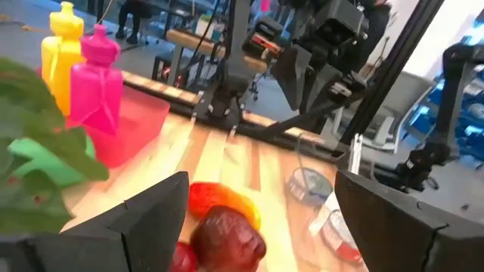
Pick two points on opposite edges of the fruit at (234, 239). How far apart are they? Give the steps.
True size: about 8.7 cm
Opposite edges: (190, 239), (263, 239)
Apparent size = 263 - 190 = 73 px
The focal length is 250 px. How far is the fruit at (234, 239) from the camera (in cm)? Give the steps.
Distance = focal length * true size / apparent size = 250 * 8.7 / 73 = 29.8 cm
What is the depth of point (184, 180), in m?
0.096
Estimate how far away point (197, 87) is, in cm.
273.5
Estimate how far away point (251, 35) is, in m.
0.316
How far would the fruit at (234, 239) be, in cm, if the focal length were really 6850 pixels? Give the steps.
Distance = focal length * true size / apparent size = 6850 * 8.7 / 73 = 816.4 cm
